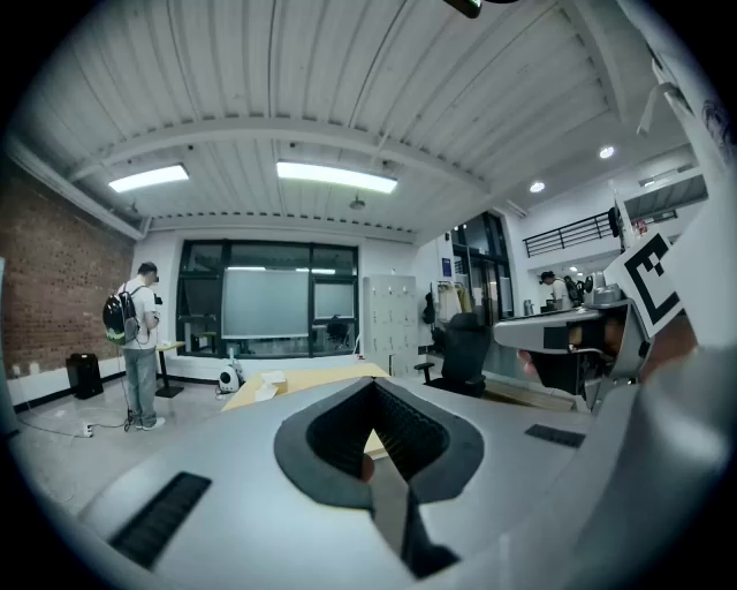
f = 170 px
Locate any table with one point.
Answer: x=303, y=379
Please compute the straight-line distance between the spot at pixel x=442, y=148 and the spot at pixel x=237, y=232. Give it in m.
Answer: About 3.23 m.
